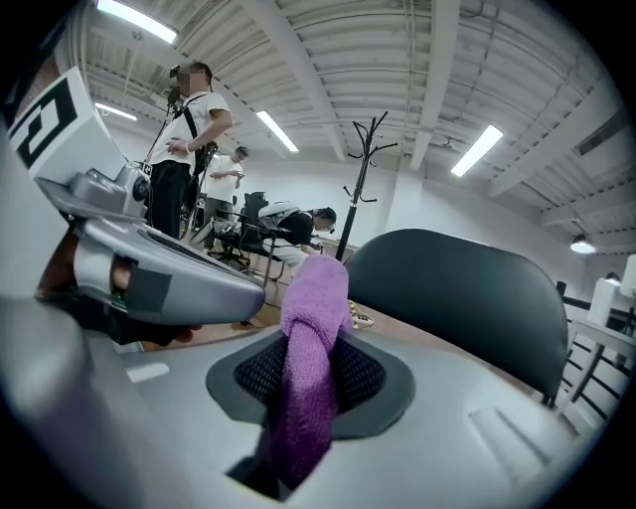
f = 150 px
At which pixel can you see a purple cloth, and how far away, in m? column 310, row 349, 0.08 m
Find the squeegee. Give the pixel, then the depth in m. I can't tell, because I don't see any squeegee.
